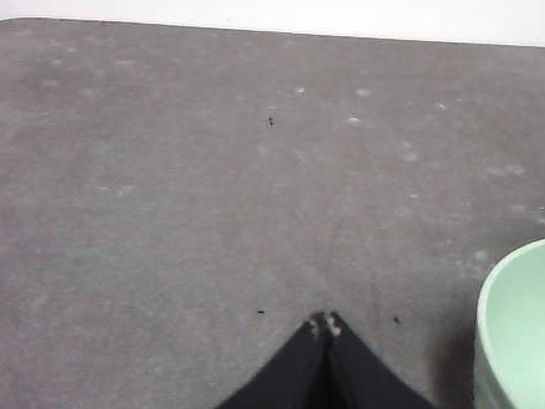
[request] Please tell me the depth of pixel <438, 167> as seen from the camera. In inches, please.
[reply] 18.0 inches.
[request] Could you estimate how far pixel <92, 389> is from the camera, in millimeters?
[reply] 264 millimeters.
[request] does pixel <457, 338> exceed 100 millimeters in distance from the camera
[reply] Yes.
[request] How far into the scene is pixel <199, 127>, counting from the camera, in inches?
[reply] 19.9 inches.
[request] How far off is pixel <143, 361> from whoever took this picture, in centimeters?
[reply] 27.8 centimeters.
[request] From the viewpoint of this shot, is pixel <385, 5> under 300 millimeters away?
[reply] No.
